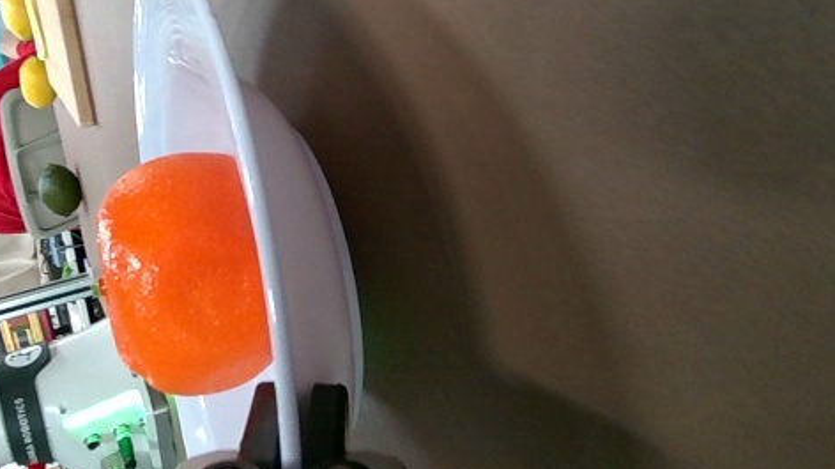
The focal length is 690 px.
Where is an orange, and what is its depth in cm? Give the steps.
Position in the image: (184, 294)
Edge pixels: (161, 158), (198, 394)
Size in the image = sqrt((198 - 161)^2 + (394 - 158)^2) = 239 px
Physical size ≈ 6.7 cm
Depth = focal length * physical size / size in the image = 690 * 6.7 / 239 = 19.3 cm
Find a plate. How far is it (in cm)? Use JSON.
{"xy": [191, 103], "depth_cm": 24.6}
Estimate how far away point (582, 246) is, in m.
0.12
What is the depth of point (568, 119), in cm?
11.7
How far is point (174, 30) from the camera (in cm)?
22.6
